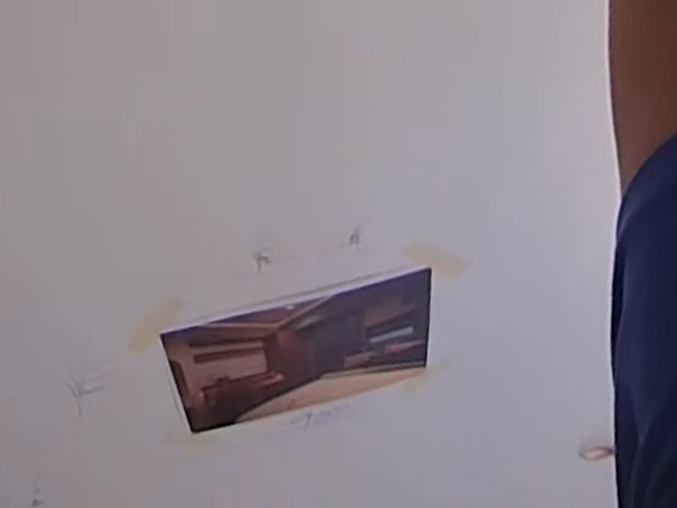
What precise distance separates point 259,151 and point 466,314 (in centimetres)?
38.3

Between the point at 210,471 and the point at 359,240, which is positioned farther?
the point at 210,471

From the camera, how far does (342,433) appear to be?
107.8cm

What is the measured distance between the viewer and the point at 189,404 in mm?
917

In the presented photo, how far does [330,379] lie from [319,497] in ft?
0.691

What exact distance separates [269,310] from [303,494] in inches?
14.07

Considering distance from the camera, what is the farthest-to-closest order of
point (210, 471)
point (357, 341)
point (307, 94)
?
point (210, 471) > point (357, 341) > point (307, 94)

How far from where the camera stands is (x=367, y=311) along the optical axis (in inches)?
35.19

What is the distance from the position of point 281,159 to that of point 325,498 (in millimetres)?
513

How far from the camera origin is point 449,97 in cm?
82.7

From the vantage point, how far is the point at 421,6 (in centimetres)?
77.2

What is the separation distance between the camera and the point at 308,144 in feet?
2.559

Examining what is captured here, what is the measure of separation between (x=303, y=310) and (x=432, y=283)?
14.4 centimetres

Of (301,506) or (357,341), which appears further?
(301,506)

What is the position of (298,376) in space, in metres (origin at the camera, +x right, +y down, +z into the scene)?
(-0.046, 0.140, 0.944)

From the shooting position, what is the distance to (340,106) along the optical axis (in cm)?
77.6

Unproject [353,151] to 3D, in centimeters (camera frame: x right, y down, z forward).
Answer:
(1.4, -9.8, 79.1)

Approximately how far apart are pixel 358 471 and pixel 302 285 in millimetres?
361

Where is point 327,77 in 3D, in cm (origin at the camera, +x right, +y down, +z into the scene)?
(-1.0, -16.3, 76.6)

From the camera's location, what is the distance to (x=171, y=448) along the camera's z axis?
1.037 meters

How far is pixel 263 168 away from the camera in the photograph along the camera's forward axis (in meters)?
0.779

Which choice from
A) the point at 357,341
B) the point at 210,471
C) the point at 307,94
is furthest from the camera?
the point at 210,471

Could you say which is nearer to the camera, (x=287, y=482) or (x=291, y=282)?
(x=291, y=282)
